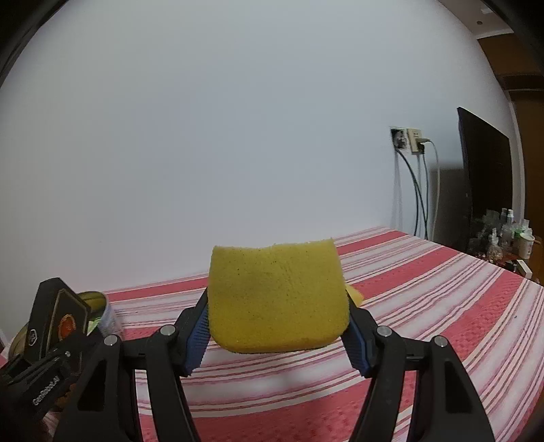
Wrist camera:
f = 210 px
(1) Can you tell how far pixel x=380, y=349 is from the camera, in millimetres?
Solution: roughly 68 millimetres
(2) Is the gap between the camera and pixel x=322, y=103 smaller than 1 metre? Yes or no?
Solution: yes
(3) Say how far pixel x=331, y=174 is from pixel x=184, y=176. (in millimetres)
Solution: roughly 363 millimetres
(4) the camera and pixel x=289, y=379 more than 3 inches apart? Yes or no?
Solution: yes
